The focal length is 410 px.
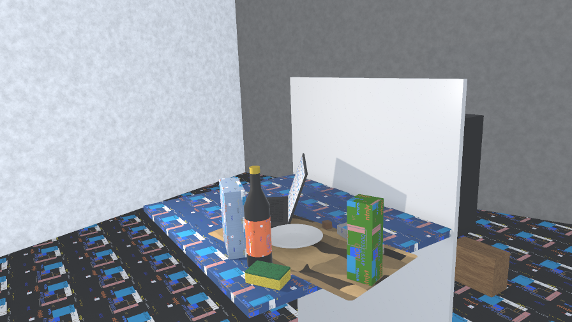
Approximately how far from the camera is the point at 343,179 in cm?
189.8

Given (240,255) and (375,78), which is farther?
(375,78)

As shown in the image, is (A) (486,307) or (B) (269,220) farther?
(A) (486,307)

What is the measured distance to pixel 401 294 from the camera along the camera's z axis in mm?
1703

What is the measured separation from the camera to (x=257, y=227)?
1.178 meters

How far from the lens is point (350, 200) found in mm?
1083

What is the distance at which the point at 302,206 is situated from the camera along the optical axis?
5.688 feet

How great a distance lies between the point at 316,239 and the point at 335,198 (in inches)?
18.77

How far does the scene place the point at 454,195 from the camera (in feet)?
4.643

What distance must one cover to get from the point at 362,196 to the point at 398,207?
585mm

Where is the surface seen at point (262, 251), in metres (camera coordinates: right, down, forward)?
(-0.070, 0.262, 1.197)

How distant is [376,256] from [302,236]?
1.197 ft

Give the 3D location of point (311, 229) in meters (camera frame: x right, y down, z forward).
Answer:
(0.091, 0.241, 1.446)

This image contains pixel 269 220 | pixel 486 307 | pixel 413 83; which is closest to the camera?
pixel 269 220

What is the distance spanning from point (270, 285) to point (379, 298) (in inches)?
35.16

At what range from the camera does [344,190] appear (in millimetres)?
1907

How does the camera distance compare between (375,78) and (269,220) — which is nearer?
(269,220)

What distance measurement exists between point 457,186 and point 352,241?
1.706 ft

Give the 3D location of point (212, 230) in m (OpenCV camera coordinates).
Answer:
(-0.271, 0.254, 1.512)

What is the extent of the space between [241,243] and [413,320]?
0.856 m

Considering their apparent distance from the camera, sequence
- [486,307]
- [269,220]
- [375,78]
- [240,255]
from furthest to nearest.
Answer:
[486,307]
[375,78]
[240,255]
[269,220]

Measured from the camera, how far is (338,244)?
1356 millimetres

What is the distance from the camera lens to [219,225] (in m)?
1.552
